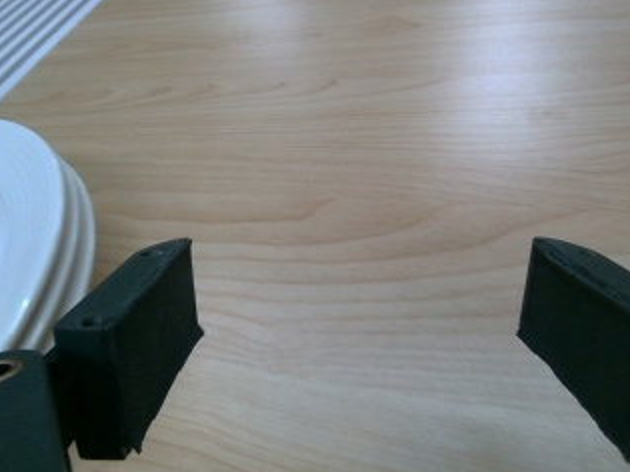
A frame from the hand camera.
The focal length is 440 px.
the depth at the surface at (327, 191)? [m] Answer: 0.21 m
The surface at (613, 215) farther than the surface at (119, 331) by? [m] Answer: 0.11 m
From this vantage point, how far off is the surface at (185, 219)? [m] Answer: 0.22 m
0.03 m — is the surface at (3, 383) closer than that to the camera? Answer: no
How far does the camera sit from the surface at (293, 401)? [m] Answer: 0.16 m
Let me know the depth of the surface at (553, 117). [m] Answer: 0.21 m
